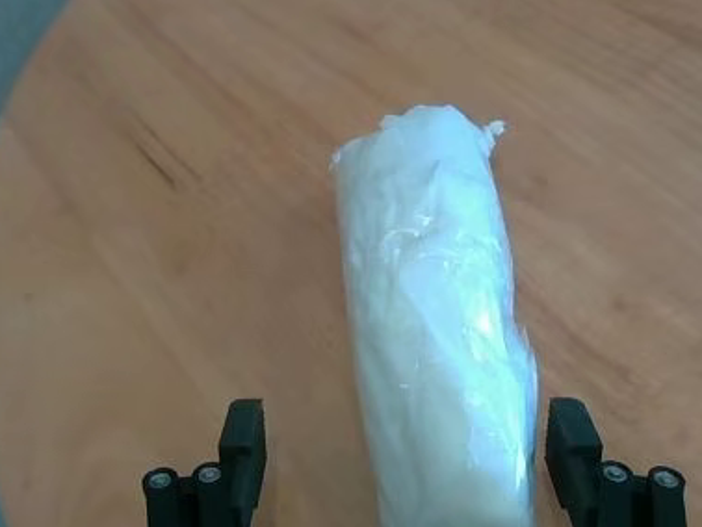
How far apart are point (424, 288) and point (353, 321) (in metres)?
0.022

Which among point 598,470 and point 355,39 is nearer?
point 598,470

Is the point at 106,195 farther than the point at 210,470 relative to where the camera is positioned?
Yes

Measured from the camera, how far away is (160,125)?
0.926 feet

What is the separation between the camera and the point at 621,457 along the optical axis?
0.192 metres

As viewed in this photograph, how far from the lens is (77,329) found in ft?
0.753

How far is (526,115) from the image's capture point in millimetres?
269

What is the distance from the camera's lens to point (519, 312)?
0.220 metres

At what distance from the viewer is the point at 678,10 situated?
0.974 feet

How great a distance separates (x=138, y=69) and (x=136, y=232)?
0.297ft

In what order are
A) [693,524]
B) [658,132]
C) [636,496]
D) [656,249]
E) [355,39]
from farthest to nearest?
[355,39] > [658,132] > [656,249] > [693,524] > [636,496]

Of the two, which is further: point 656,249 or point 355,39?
point 355,39

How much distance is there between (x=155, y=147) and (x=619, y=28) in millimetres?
194

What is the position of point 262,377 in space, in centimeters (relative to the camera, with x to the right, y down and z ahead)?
(-2.6, 3.3, 21.4)

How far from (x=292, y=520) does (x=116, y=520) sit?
0.046 metres

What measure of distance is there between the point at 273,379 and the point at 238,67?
14.6cm

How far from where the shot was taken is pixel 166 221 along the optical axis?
25.3 cm

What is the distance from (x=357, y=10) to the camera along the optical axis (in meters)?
0.316

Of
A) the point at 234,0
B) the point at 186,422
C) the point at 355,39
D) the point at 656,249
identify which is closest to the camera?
the point at 186,422

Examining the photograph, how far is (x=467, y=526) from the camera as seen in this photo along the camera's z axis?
0.486 ft

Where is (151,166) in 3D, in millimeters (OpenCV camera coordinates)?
(-74, -36, 270)

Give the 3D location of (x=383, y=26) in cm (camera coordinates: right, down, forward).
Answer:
(1.4, -10.2, 30.8)

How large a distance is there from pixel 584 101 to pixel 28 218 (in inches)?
8.19
